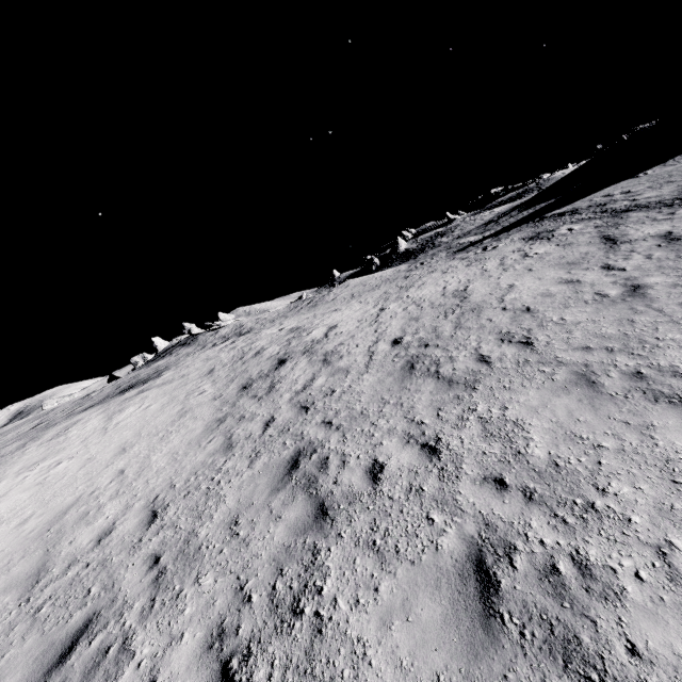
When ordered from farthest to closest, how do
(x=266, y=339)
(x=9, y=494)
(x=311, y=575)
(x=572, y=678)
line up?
(x=266, y=339) → (x=9, y=494) → (x=311, y=575) → (x=572, y=678)

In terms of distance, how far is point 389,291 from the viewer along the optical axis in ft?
72.1

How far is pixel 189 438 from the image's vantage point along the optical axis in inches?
392

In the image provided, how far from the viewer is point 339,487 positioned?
600 cm

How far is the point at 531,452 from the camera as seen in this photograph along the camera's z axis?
5203 mm

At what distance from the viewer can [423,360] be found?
9523 millimetres

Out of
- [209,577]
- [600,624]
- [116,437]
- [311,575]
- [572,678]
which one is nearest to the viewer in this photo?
[572,678]

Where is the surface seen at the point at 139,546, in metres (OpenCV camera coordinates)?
(-3.78, 3.84, 6.39)

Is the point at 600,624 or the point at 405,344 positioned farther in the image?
the point at 405,344

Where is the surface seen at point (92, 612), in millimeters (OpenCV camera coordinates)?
(-3891, 4241, 5332)

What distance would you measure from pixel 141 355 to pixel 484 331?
66061mm

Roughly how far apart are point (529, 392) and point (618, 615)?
3875mm

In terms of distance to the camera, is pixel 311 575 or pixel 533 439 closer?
pixel 311 575

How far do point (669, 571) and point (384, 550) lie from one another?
2946 millimetres

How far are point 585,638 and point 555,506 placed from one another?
144cm

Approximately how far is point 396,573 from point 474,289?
39.4ft

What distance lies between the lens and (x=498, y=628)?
336 centimetres

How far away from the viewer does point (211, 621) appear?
454 centimetres

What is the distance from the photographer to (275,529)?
5637 mm

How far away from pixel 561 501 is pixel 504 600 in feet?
4.88

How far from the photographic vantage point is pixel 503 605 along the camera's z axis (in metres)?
3.51

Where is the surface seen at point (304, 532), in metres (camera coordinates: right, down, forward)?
(-0.58, 3.00, 5.36)
